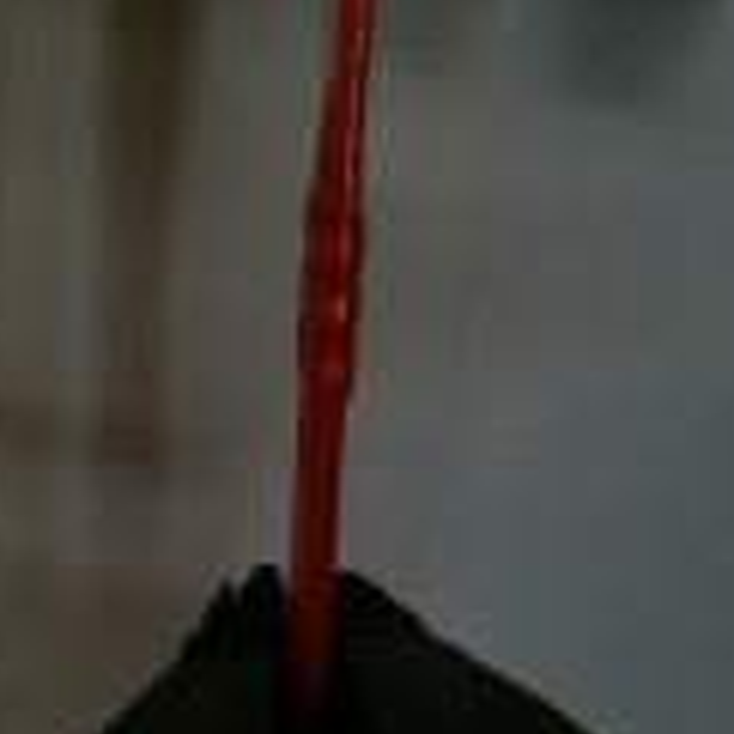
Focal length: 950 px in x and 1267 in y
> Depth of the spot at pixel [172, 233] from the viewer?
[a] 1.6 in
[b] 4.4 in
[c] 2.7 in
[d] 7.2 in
d
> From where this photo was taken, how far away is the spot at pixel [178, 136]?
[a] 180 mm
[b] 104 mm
a
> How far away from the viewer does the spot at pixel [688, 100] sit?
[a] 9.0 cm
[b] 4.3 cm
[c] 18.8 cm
c
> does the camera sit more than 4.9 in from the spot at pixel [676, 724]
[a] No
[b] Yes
b
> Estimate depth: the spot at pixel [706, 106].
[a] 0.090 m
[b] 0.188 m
b
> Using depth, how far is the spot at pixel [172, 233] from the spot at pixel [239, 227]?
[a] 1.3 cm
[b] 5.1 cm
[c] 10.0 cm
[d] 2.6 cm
a
